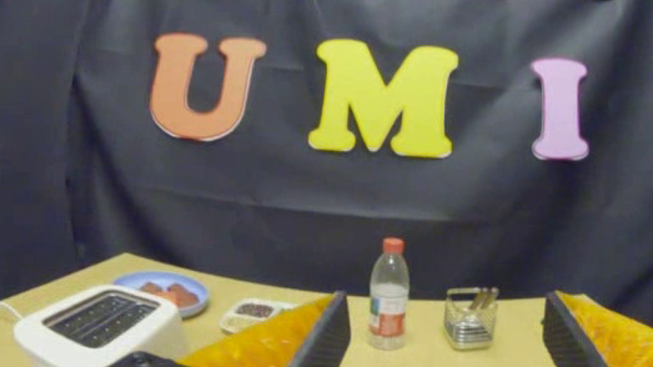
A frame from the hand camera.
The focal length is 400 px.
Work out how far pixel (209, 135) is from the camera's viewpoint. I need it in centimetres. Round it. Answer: 101 centimetres.
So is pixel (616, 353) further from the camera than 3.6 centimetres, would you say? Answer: Yes.
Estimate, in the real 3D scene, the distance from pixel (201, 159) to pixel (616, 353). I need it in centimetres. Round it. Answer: 102 centimetres.
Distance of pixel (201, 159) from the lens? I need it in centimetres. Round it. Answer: 102 centimetres.
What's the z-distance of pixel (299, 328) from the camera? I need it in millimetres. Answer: 133 millimetres.
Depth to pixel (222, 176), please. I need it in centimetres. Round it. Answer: 102 centimetres.
